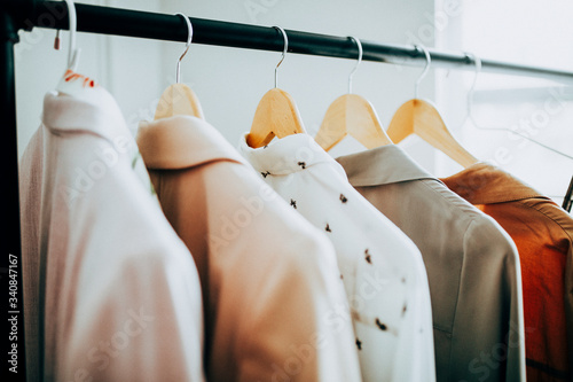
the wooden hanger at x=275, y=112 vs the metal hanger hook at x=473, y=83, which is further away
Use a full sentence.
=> Seen from the camera, of the wooden hanger at x=275, y=112 and the metal hanger hook at x=473, y=83 the further one is the metal hanger hook.
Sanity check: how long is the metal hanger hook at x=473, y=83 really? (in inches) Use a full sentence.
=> Tip to tip, the metal hanger hook at x=473, y=83 measures about 4 inches.
